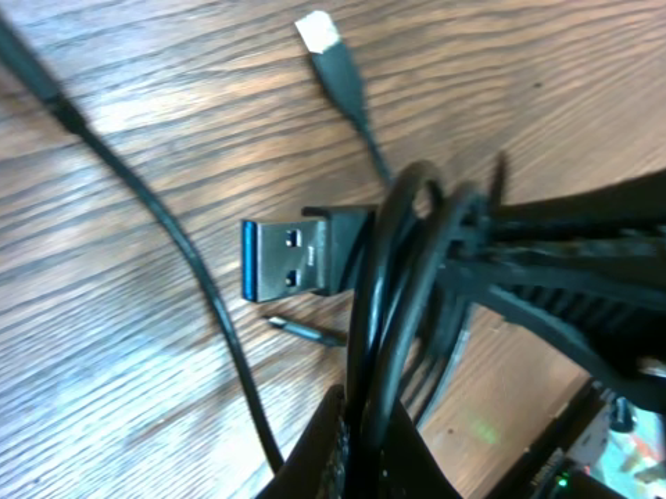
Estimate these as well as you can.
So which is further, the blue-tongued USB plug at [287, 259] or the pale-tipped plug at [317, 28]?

the pale-tipped plug

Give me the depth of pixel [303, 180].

19.3 centimetres

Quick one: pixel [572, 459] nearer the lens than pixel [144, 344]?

no

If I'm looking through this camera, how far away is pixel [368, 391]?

7.6 centimetres

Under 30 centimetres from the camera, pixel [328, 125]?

yes

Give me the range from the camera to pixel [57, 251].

14.9 centimetres

